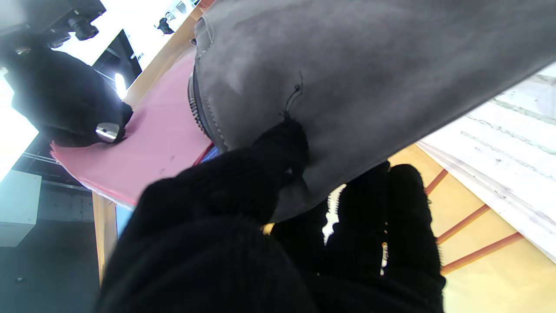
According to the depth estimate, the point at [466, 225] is 442 millimeters from the camera.
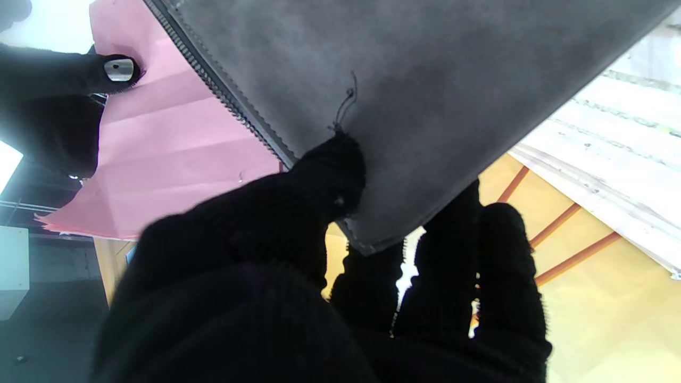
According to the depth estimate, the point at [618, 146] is 256 millimeters from the camera.
